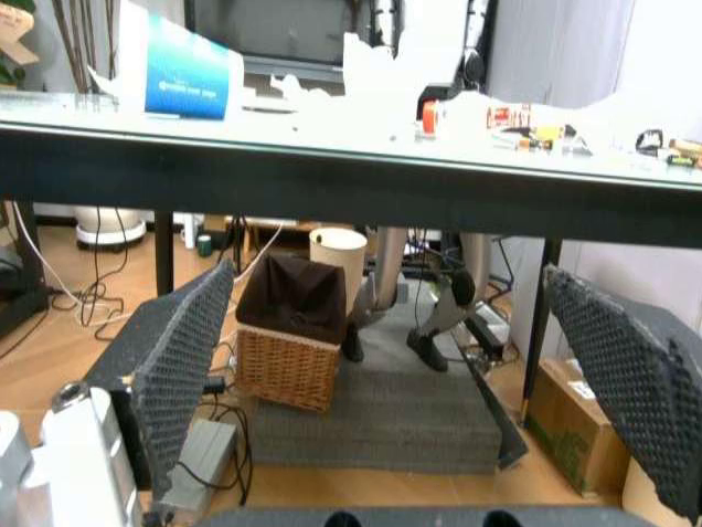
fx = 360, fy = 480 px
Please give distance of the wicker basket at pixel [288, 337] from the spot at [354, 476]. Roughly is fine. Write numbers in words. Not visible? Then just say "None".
Thirty-eight centimetres
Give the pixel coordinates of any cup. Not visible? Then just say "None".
[180, 69]
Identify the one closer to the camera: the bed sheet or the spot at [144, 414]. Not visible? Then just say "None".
None
